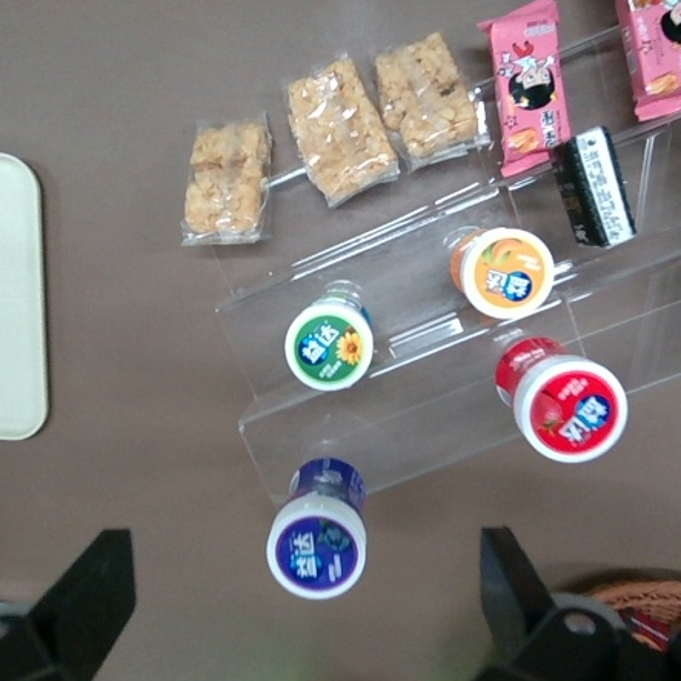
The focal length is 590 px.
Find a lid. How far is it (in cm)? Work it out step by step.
Position in the image: (317, 543)
Endpoints: (316, 494), (316, 598)
Span in the image = 598 − 494 = 104 px
Actual span ≈ 5.7 cm
Distance from the camera = focal length × actual span ÷ span in the image = 590 × 5.7 ÷ 104 = 32.3 cm
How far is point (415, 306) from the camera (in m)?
0.53
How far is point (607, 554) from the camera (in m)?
0.56
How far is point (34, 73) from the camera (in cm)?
52.0
